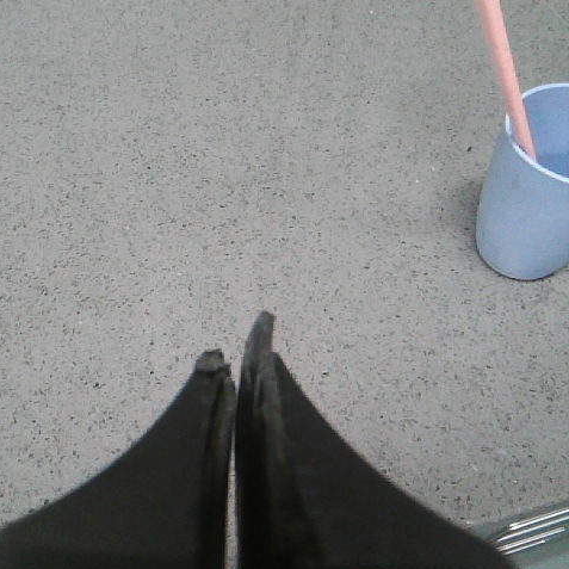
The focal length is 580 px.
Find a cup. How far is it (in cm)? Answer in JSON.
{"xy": [545, 208], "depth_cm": 31.0}
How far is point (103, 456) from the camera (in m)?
0.327
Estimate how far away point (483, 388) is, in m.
0.340
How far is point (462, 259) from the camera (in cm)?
39.2
